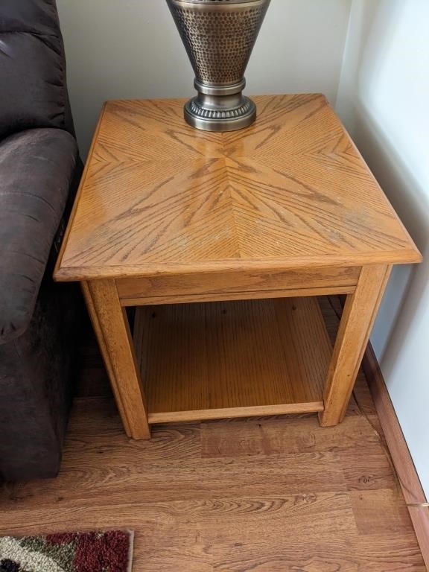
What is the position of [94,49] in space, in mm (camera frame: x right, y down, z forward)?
(-301, -595, 1197)

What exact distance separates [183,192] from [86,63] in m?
0.61

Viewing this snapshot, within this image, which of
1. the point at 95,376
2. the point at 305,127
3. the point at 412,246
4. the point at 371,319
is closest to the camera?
the point at 412,246

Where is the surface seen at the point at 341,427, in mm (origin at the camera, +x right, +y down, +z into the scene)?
(291, 323, 1089)

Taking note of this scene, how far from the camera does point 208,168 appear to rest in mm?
910

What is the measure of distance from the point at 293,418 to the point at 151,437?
1.09 feet

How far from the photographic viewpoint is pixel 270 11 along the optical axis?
1.15 metres

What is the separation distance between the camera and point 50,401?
34.3 inches

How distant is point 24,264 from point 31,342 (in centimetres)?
16

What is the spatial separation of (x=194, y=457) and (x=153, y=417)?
129 millimetres

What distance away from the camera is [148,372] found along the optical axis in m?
1.12

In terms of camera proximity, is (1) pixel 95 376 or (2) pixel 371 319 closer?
(2) pixel 371 319

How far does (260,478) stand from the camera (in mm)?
1007

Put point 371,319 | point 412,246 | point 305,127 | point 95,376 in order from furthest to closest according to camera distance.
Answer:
point 95,376
point 305,127
point 371,319
point 412,246

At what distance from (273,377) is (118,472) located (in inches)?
15.8

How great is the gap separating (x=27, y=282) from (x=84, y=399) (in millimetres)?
565

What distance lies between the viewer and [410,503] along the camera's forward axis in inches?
37.3

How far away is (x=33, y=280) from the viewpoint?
69 cm

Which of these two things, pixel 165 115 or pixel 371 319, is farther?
pixel 165 115

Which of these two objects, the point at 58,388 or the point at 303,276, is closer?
the point at 303,276

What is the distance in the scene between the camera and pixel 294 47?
3.96ft

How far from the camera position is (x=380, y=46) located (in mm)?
1012

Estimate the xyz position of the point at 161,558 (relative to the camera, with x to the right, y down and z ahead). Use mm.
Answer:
(-101, 517, 901)
